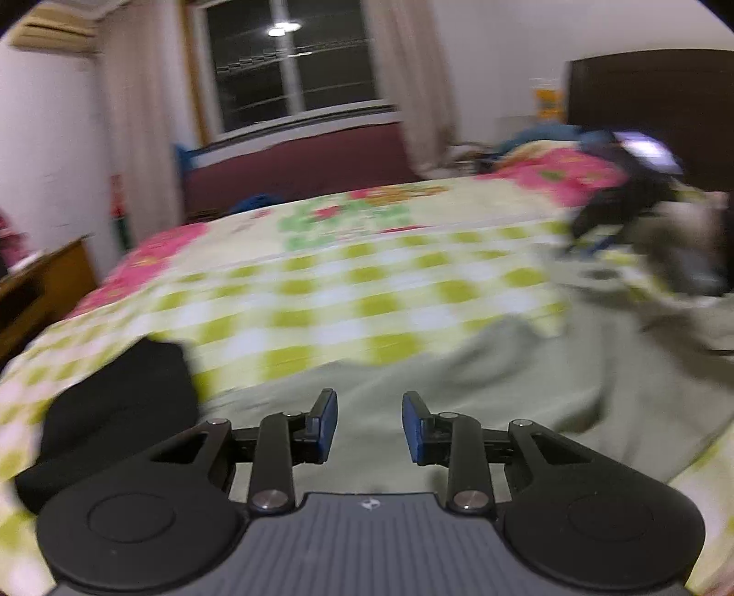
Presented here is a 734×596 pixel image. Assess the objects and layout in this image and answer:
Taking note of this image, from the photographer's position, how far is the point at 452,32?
1.707 meters

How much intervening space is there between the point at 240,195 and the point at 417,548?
2302mm

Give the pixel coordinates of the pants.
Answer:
(482, 390)

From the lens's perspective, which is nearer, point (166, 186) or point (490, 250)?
point (490, 250)

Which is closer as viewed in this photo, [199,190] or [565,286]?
[565,286]

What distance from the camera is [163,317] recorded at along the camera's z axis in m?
0.456

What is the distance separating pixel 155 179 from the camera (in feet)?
5.996

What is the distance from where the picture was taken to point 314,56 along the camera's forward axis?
1900 mm

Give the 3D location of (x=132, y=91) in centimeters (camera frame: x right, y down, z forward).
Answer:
(-163.8, -157.4, 152.1)

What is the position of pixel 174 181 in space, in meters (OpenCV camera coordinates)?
(-1.306, -0.922, 1.886)

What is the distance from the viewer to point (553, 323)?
1.110 ft

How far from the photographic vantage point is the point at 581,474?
61 millimetres

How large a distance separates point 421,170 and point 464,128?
0.519 meters

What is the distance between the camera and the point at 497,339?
28.8 cm

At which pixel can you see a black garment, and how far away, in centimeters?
(119, 404), 24.9 centimeters

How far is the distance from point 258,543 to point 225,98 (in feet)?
9.067

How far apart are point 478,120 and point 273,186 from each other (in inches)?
59.03

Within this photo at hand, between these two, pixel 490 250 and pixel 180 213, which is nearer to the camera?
pixel 490 250

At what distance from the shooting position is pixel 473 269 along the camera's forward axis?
19.34 inches

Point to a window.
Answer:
[289, 60]
